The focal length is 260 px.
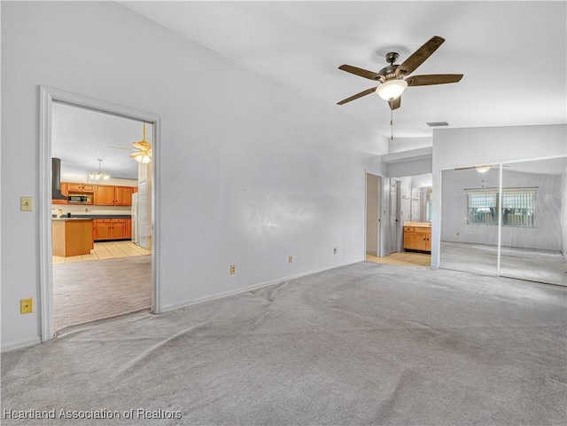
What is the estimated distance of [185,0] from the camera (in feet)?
7.97

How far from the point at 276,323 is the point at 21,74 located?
2984 mm

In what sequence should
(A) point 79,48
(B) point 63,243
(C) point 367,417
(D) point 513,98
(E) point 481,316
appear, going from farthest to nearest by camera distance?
(B) point 63,243, (D) point 513,98, (E) point 481,316, (A) point 79,48, (C) point 367,417

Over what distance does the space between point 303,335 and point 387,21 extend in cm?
309

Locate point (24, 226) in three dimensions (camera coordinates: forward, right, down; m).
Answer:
(2.07, -2.06, 0.11)

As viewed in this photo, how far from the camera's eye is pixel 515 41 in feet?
8.68

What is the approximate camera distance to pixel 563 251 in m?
4.25

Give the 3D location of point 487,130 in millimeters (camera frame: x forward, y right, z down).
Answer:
(4910, 3846, -1560)

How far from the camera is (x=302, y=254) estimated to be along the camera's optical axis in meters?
4.49

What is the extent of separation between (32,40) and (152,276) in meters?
2.26

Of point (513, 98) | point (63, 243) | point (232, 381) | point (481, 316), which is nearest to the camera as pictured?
point (232, 381)

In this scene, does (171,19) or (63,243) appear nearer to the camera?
(171,19)

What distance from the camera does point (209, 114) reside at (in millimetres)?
3180

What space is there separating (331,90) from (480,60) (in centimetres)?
195

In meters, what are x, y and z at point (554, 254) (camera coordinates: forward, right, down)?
(4.39, 4.56, 0.69)

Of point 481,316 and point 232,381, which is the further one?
point 481,316

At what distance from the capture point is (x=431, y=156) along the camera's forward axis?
621cm

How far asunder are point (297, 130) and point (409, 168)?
3.90 meters

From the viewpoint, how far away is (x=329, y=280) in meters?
4.29

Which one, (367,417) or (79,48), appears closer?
(367,417)

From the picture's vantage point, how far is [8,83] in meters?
1.98

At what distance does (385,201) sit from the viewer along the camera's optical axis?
6.82 metres

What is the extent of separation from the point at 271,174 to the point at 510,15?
297 centimetres
